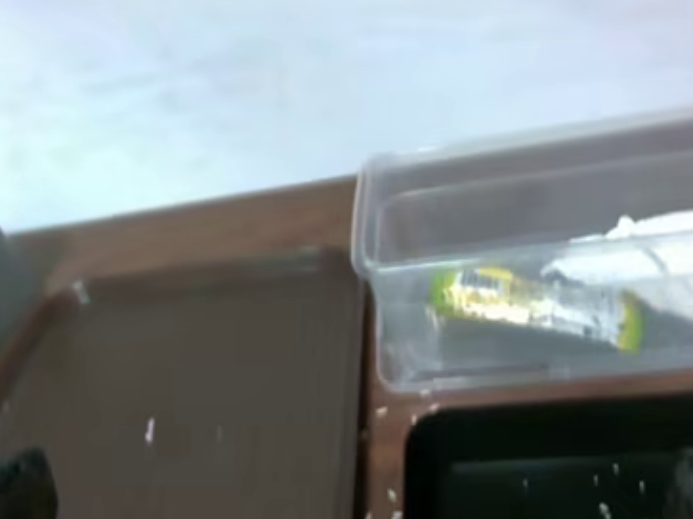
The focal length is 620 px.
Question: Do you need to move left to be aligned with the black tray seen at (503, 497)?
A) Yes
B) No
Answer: B

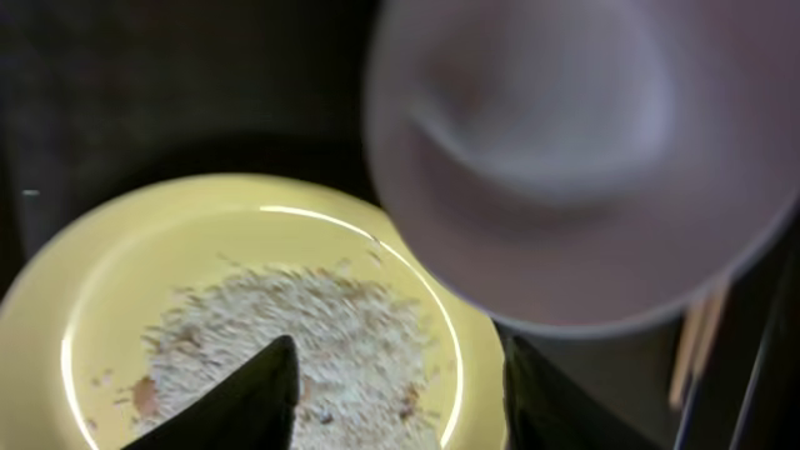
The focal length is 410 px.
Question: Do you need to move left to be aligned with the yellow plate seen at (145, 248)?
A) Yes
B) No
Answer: A

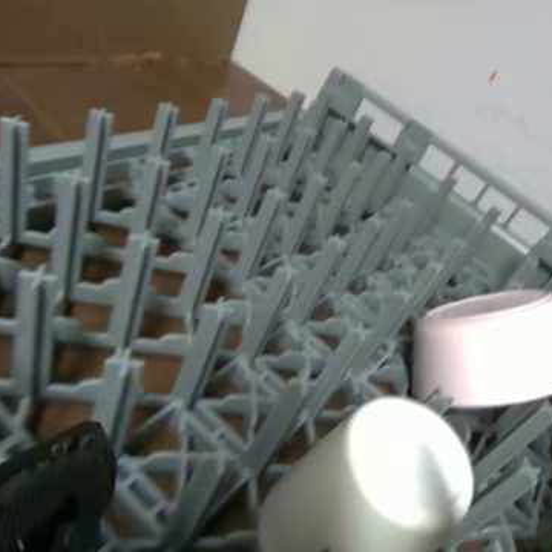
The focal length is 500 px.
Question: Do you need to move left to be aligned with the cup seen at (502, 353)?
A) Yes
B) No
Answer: B

